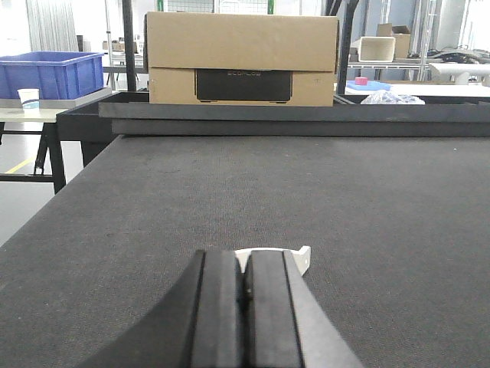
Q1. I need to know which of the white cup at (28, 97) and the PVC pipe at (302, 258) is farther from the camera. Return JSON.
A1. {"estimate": "white cup"}

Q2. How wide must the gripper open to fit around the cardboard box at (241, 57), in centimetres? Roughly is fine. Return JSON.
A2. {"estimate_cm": 21}

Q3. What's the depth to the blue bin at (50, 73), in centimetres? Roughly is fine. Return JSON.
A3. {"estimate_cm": 139}

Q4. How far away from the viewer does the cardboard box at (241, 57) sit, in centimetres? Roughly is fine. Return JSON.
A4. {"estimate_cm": 90}

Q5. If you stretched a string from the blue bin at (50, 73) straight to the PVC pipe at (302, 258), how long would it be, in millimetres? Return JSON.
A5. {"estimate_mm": 1314}

